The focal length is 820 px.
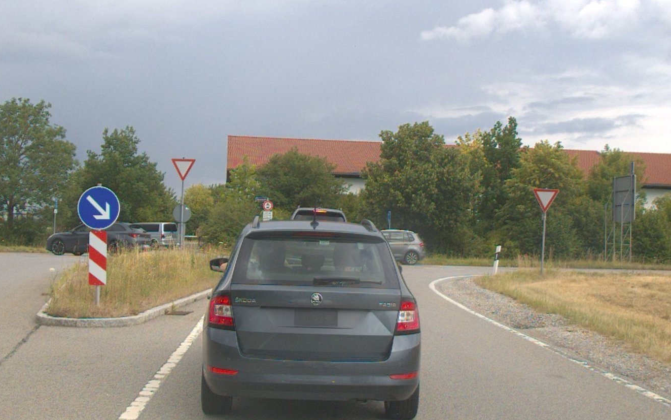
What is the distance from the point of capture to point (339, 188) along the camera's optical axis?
2326 inches

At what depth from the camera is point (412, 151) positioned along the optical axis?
51.1 m

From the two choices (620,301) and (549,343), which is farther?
(620,301)

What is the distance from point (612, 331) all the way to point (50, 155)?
1753 inches

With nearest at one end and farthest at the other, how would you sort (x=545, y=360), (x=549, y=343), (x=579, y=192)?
(x=545, y=360), (x=549, y=343), (x=579, y=192)

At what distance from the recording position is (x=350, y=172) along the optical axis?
6664 cm

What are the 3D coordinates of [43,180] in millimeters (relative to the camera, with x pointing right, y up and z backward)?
(-17467, 1670, -48262)

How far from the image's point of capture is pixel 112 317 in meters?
11.0

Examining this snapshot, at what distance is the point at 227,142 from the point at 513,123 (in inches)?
1091

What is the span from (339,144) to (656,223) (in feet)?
111

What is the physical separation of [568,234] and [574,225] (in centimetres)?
143

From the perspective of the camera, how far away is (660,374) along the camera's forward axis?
30.1 feet

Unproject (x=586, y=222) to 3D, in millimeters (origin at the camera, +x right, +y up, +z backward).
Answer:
(15699, -750, -51958)

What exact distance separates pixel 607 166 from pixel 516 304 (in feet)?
151

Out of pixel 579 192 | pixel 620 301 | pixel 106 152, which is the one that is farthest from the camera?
pixel 106 152

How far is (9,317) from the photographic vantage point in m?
11.4

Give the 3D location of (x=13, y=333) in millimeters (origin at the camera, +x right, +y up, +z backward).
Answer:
(-3990, -1462, -10011)

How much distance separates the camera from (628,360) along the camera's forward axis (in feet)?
32.8

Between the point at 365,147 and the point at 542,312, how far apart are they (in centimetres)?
6317

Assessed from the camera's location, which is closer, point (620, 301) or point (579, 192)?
point (620, 301)

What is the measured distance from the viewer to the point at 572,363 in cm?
944

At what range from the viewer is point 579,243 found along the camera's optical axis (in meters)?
51.4
